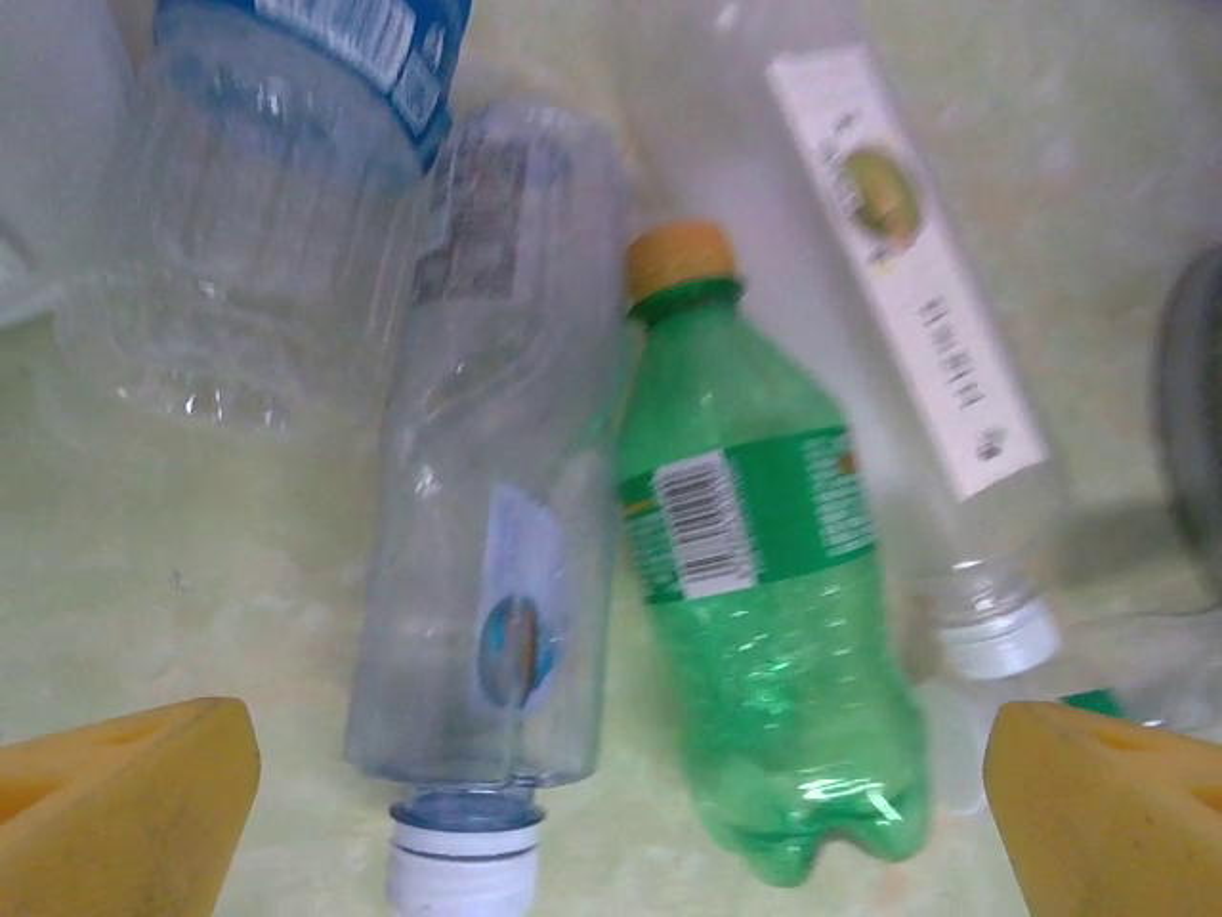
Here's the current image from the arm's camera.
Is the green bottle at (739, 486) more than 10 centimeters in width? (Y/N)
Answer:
N
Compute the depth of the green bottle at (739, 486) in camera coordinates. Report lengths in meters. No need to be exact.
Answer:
0.17 meters
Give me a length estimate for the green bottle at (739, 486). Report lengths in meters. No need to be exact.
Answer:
0.15 meters
